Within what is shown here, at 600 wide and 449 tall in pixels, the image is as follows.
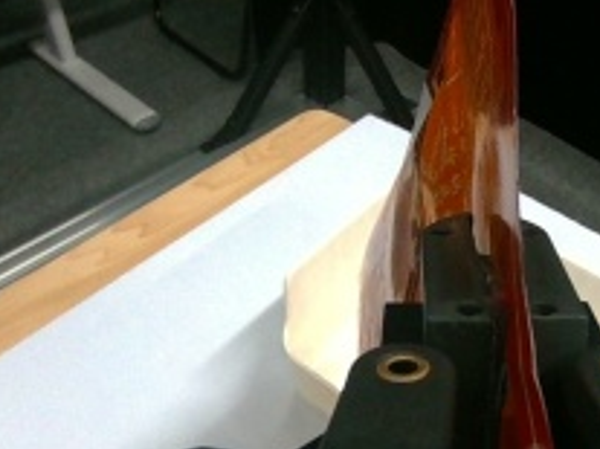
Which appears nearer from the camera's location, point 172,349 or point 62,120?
point 172,349

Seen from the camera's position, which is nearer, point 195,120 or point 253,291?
point 253,291

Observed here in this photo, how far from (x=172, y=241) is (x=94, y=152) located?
115.5 cm

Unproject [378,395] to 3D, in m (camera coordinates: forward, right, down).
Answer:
(0.067, 0.008, 0.018)

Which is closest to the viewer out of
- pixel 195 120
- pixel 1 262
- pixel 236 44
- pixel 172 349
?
pixel 172 349

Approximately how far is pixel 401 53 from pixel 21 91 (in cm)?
100.3

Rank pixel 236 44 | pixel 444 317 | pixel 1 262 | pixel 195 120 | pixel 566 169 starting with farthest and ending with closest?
1. pixel 236 44
2. pixel 195 120
3. pixel 566 169
4. pixel 1 262
5. pixel 444 317

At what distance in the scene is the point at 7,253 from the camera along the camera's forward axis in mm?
1375

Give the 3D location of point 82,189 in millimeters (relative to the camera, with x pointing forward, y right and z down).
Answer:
(1511, -469, -75)

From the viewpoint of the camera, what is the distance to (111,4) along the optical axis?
2.148 metres

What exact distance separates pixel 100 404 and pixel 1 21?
6.345 feet

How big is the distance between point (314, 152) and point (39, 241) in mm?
948

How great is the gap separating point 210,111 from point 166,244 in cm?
124.4

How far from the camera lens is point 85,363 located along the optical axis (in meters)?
0.427

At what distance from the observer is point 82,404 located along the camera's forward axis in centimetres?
40.7

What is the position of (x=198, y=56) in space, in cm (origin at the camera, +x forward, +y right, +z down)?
(192.1, -28.1, -48.4)

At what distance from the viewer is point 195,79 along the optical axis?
1841mm

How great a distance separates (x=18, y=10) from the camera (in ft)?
6.899

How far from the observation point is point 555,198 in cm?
145.1

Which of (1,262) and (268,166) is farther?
(1,262)

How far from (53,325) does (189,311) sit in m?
0.086

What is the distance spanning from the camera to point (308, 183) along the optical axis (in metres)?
0.550

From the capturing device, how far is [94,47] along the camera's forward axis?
6.428ft
